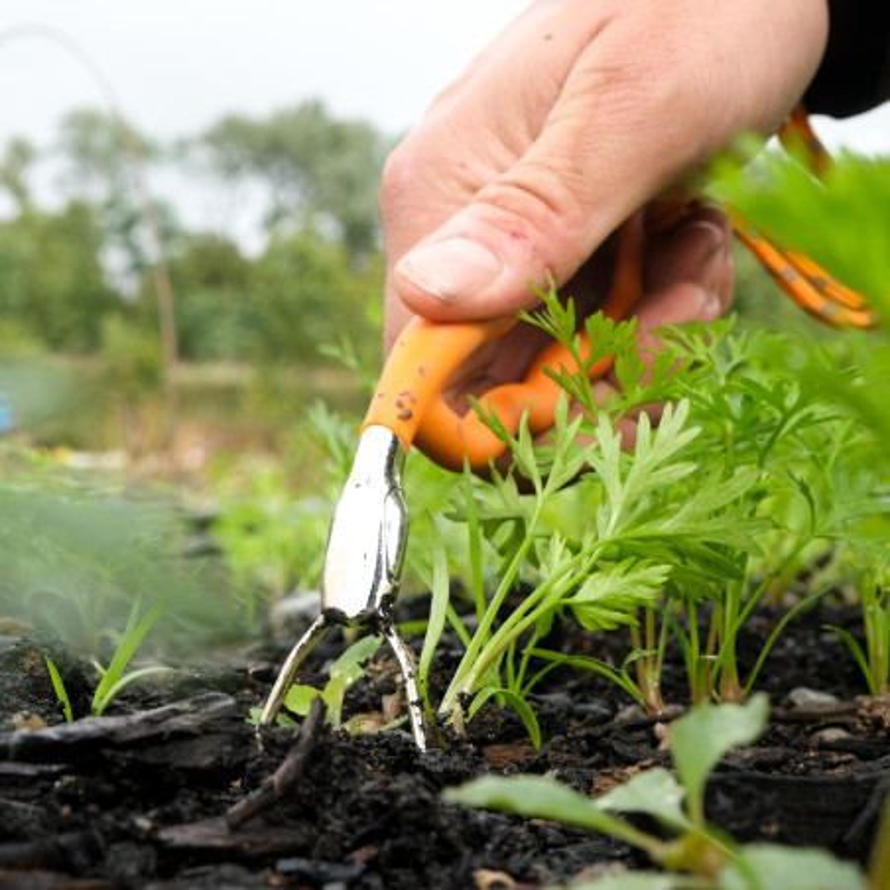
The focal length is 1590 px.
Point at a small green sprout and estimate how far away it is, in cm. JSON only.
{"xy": [331, 686], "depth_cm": 35.6}
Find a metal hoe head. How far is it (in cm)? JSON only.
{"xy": [363, 568], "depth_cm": 36.0}
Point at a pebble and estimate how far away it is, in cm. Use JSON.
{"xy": [812, 698], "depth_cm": 45.2}
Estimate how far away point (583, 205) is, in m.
0.44
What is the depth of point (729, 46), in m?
0.45
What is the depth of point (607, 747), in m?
0.39
